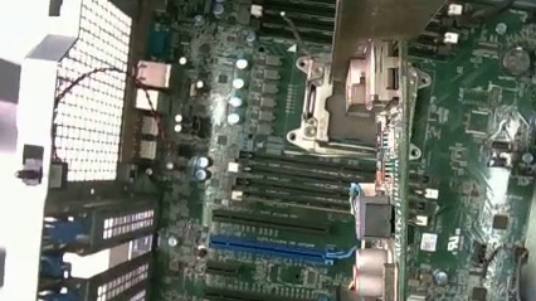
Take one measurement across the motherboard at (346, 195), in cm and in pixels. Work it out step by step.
True span: about 29.6 cm
Edges: (145, 174), (527, 215)
Span in the image = sqrt((527 - 145)^2 + (215 - 174)^2) = 384 px
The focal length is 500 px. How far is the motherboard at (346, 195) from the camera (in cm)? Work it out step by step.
Distance = focal length * true span / span in the image = 500 * 29.6 / 384 = 38.5 cm
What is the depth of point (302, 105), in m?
0.380
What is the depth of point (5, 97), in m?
0.370
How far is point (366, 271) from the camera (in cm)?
14.9
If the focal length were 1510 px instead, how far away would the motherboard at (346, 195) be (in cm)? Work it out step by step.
Distance = focal length * true span / span in the image = 1510 * 29.6 / 384 = 116.4 cm
